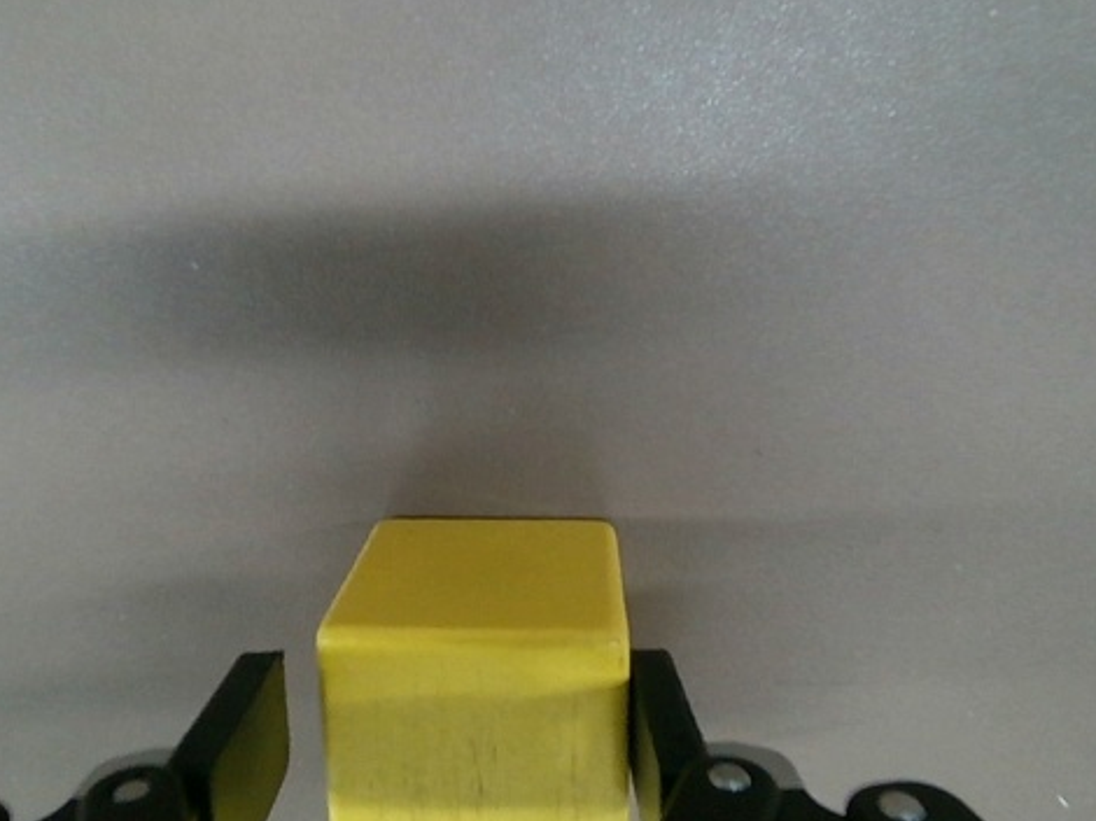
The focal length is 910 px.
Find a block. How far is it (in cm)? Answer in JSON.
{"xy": [474, 733], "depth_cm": 14.3}
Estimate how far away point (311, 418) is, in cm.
18.4
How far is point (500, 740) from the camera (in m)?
0.143
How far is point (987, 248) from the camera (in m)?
0.168
